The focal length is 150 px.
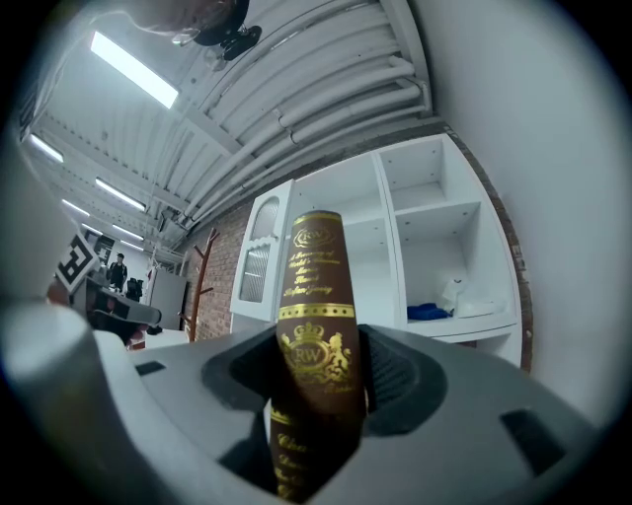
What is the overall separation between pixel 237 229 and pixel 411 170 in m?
1.662

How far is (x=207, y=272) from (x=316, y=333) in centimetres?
209.3

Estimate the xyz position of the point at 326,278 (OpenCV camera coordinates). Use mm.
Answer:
(4, 17, 90)

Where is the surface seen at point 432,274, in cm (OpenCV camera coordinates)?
(41.6, 9.0, 46.9)

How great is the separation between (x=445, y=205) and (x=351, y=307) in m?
0.429

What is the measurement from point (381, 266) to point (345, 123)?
1058mm

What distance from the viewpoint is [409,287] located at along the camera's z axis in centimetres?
49.8

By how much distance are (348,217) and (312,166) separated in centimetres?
79.6

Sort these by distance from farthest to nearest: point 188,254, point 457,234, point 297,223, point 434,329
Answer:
point 188,254
point 457,234
point 434,329
point 297,223

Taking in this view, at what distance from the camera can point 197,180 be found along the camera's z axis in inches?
73.62

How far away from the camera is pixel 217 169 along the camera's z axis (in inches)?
66.51

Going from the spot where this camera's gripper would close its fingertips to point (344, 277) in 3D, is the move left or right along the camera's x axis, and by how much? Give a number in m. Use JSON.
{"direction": "right", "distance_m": 0.023}

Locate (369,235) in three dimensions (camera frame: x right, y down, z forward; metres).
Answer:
(0.181, -0.054, 0.516)

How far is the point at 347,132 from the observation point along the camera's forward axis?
95.7 centimetres

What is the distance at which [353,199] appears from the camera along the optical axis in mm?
780

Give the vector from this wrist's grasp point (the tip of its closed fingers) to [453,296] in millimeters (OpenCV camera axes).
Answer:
(391, 79, 222)

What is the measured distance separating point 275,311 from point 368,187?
0.696m

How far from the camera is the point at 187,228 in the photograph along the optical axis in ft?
7.987

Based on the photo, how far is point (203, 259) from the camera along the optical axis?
76.7 cm

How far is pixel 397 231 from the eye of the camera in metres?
0.376

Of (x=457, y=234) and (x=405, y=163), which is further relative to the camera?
(x=405, y=163)

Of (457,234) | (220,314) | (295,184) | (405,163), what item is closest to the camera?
(457,234)

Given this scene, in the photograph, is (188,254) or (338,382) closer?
(338,382)

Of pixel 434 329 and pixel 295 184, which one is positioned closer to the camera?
pixel 434 329

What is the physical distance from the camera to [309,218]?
0.113 metres

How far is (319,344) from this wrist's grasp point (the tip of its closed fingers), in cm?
3.6

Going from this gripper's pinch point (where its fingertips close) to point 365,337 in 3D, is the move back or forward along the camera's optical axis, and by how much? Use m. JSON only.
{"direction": "back", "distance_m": 0.026}
